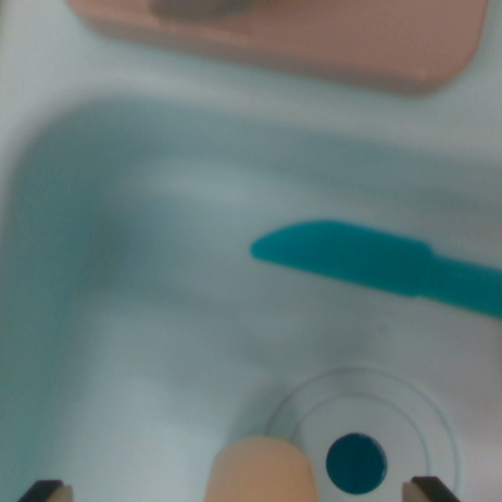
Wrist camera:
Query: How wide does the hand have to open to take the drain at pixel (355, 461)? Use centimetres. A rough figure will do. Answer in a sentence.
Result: For the drain at pixel (355, 461), the width is 2 cm.
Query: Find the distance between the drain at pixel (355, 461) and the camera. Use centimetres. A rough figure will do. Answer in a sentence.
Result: Relative to the camera, the drain at pixel (355, 461) sits at a depth of 20 cm.
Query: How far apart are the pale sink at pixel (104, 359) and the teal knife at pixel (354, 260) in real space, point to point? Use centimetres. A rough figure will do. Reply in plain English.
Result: Straight-line distance, the pale sink at pixel (104, 359) to the teal knife at pixel (354, 260): 8 cm.
